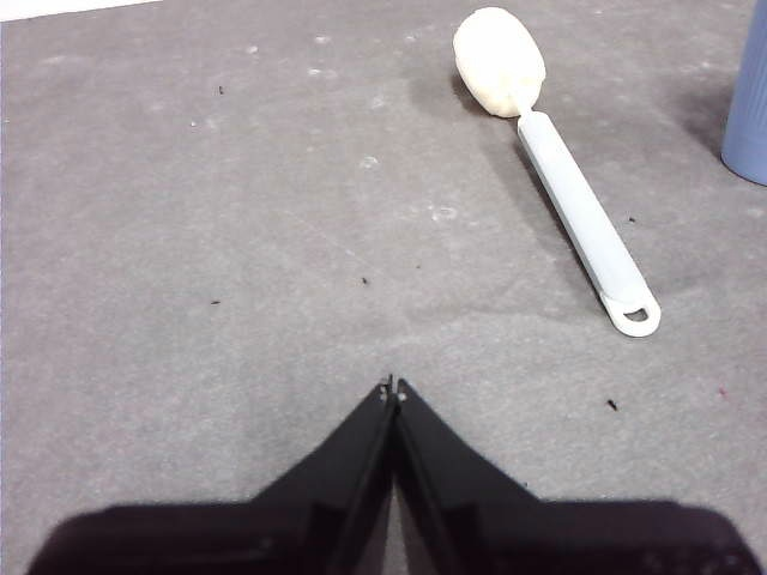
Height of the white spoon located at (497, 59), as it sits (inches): 1.9
